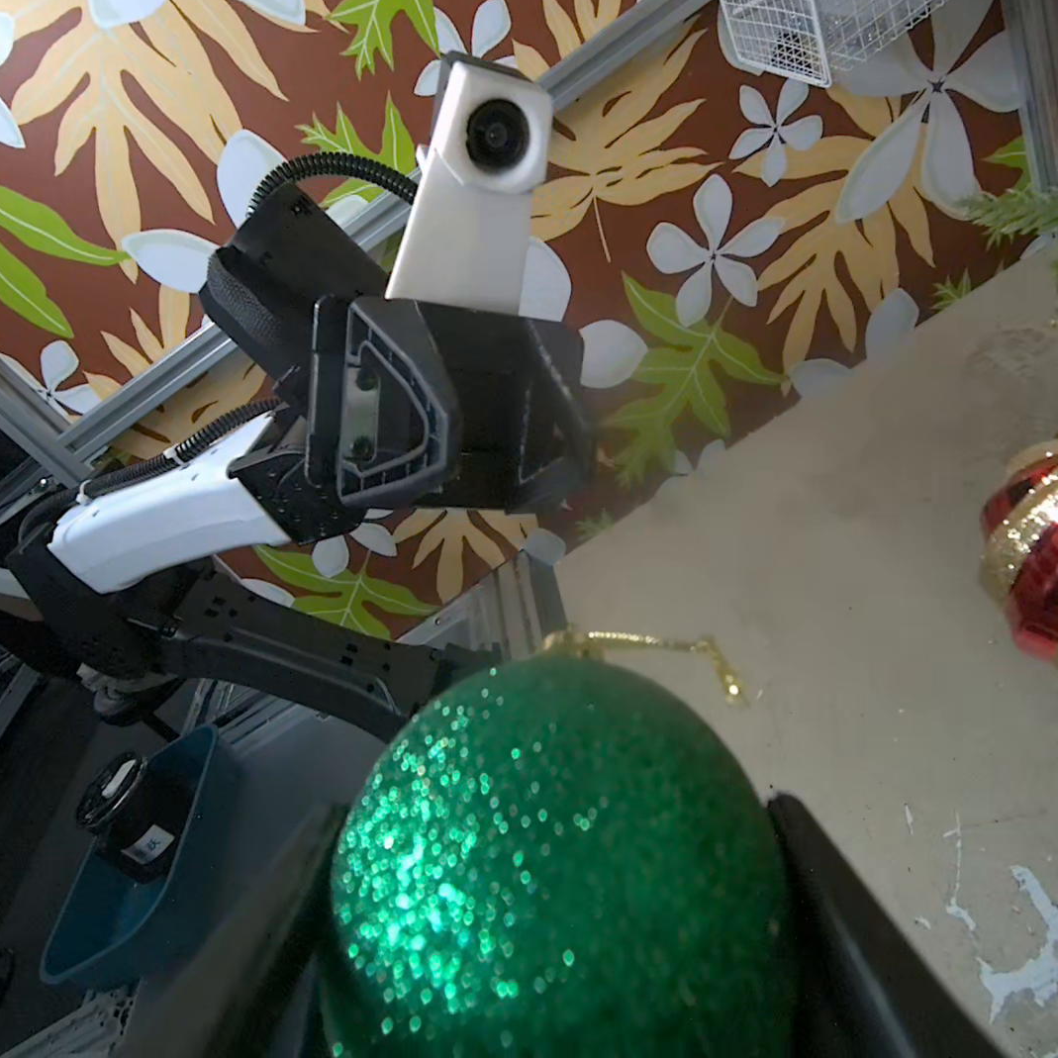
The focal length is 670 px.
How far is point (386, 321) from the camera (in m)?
0.21
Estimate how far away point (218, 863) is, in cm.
71.2
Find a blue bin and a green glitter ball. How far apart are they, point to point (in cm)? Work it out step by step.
Blue bin: at (112, 907), depth ≈ 74.3 cm
Green glitter ball: at (561, 887), depth ≈ 6.5 cm
Difference in the image plane ≈ 64.6 cm
Depth difference = 74.3 - 6.5 = 67.8 cm
Distance = √(difference in the image plane² + depth difference²) = √(64.6² + 67.8²) = 93.6 cm
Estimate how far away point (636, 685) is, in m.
0.08
